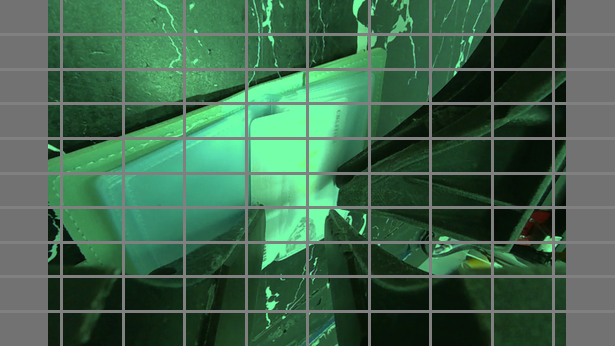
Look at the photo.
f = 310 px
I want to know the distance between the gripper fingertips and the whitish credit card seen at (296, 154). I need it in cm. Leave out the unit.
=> 2.9
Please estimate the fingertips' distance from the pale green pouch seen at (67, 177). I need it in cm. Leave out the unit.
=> 9.0
